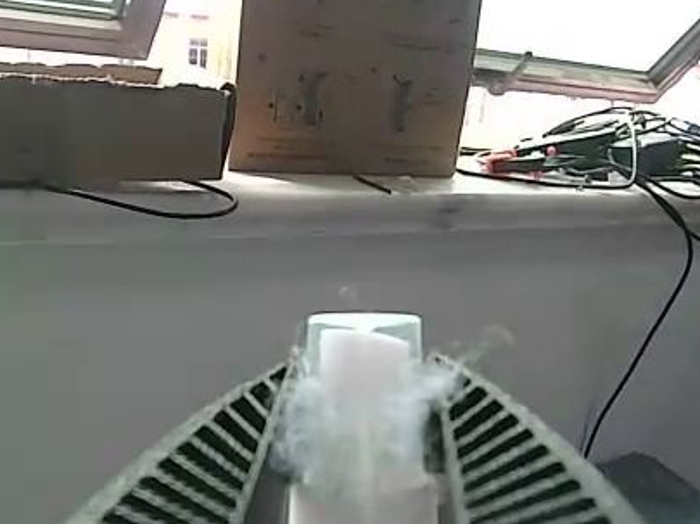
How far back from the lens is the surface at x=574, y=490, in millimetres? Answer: Close to 98mm.
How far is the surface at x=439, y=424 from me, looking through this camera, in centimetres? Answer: Estimated at 11.9cm.
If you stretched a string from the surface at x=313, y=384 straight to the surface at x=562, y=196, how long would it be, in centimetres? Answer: About 56.4cm apart.
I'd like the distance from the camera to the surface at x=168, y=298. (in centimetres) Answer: The surface at x=168, y=298 sits about 46.7cm away.
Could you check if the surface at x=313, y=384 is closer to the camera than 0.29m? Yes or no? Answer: yes
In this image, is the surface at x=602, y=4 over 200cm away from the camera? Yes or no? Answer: no
